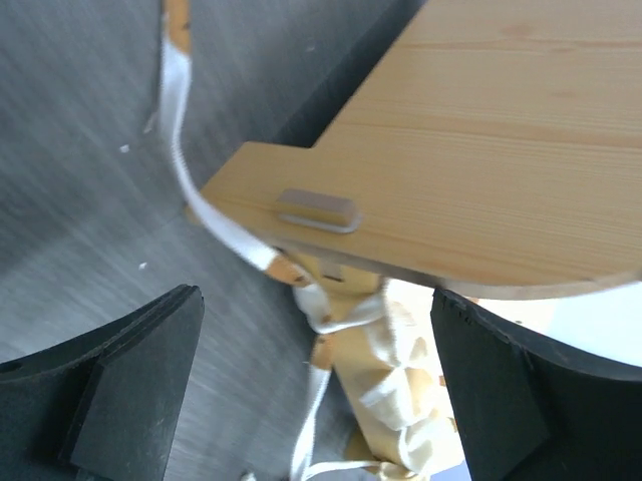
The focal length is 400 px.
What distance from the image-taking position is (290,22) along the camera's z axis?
0.248 metres

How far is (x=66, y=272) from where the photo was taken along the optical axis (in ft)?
0.518

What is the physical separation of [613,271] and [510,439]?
81 mm

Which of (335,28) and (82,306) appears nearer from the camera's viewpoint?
(82,306)

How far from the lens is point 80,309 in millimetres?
166

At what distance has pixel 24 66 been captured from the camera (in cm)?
13.1

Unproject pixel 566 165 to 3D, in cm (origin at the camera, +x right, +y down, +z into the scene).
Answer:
(10.5, -3.3, 16.8)

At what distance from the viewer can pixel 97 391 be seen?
7.8 cm

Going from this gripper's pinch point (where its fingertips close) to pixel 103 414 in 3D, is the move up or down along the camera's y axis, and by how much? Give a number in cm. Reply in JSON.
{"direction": "down", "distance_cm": 1.8}

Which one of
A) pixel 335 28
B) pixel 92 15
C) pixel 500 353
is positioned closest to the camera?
pixel 500 353

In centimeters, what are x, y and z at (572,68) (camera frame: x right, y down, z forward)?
(13.7, -9.5, 21.3)

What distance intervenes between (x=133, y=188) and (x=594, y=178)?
0.198m

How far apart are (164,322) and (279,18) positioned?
8.04 inches

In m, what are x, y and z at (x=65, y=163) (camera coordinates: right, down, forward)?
(-0.098, -0.030, 0.149)

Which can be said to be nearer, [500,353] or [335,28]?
[500,353]

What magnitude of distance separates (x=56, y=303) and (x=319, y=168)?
131 mm

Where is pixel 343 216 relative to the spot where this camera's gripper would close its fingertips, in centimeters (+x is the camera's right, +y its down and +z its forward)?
(1.2, -2.9, 1.4)

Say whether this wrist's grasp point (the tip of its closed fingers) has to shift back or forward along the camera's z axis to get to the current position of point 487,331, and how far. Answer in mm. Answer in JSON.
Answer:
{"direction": "back", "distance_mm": 53}

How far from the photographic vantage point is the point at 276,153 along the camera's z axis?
220mm

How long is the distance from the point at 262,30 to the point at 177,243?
13.2 centimetres

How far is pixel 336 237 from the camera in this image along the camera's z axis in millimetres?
168

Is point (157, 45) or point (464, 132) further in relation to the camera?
point (464, 132)

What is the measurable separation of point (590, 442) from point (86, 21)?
0.192m

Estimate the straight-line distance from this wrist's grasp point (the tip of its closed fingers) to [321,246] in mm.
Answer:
24

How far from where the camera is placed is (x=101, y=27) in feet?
0.490

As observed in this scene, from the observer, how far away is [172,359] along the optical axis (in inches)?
4.68

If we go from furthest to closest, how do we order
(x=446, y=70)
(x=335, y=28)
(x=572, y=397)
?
(x=335, y=28) > (x=446, y=70) > (x=572, y=397)
